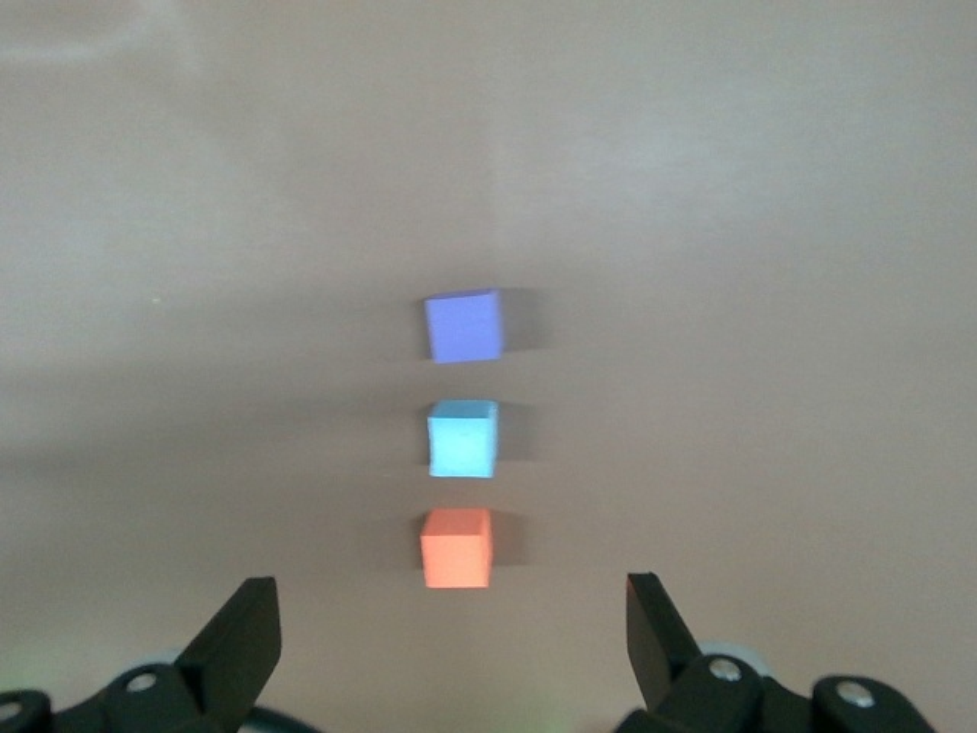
- Hey, is the hand aimed at the blue block near (463, 426) to within about 0.02 metres?
= no
